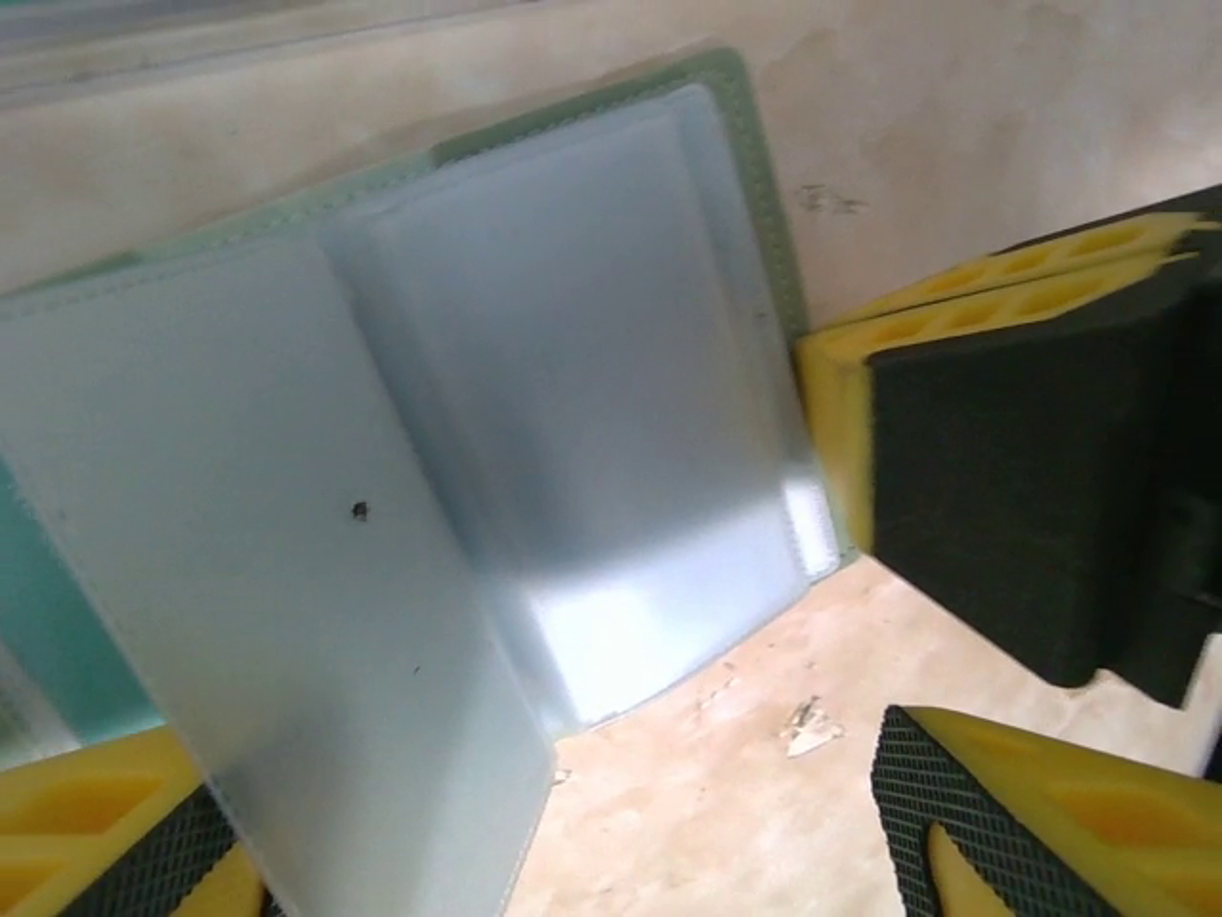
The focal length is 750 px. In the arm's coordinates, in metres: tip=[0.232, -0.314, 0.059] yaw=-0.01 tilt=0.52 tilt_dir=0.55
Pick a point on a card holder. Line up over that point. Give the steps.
Card holder: pixel (573, 383)
Where the gripper would land: (508, 631)
Error right in the picture ≈ 0.012 m
Error up in the picture ≈ 0.041 m
Picture right, in the arm's axes = (cos(yaw), sin(yaw)) = (cos(-0.01), sin(-0.01)) = (1.000, -0.010)
Picture up, in the arm's axes = (-sin(yaw), cos(yaw)) = (0.010, 1.000)
Move = error right × picture right + error up × picture up = 0.012 × (1.000, -0.010) + 0.041 × (0.010, 1.000) = (0.012, 0.041) m
New position = tip + move = (0.232, -0.314) + (0.012, 0.041) = (0.244, -0.273) m
Distance to move = √(0.012² + 0.041²) = 0.043 m
Already lined up (within 0.02 m)? 0.043 ≥ 0.02, so no
